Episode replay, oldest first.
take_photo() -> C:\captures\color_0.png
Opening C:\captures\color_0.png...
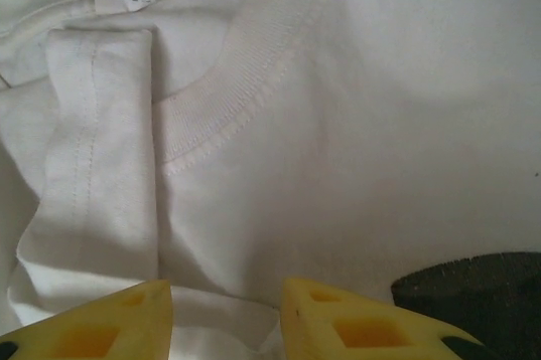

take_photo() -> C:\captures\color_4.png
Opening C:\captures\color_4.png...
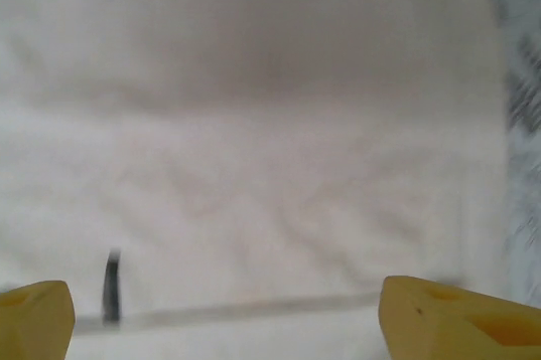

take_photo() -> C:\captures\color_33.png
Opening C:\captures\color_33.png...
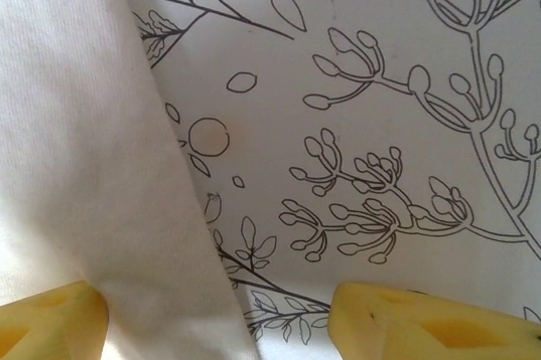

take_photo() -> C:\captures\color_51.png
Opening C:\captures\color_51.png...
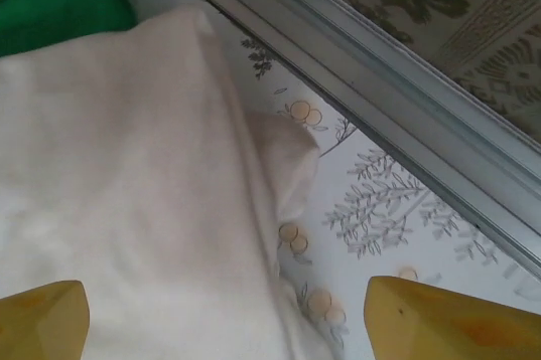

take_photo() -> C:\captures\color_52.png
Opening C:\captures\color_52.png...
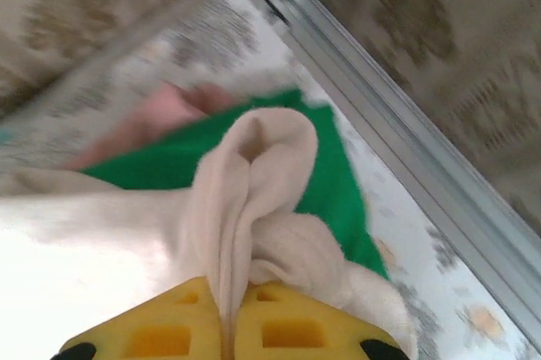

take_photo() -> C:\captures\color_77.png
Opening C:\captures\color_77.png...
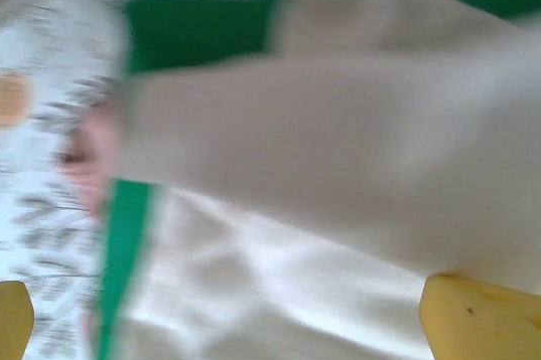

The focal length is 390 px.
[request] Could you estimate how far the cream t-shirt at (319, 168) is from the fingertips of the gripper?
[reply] 1.6 inches
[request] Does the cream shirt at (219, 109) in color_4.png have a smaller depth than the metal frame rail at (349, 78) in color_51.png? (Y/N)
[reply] N
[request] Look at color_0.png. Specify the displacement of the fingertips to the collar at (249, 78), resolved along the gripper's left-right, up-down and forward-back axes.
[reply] right by 0.3 inches, then up by 1.4 inches, then forward by 2.4 inches
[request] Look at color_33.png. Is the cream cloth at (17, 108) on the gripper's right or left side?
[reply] left
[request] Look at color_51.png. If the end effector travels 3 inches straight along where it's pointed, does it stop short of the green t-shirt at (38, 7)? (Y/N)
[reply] Y
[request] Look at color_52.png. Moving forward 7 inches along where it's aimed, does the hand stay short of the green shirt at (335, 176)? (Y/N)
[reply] N
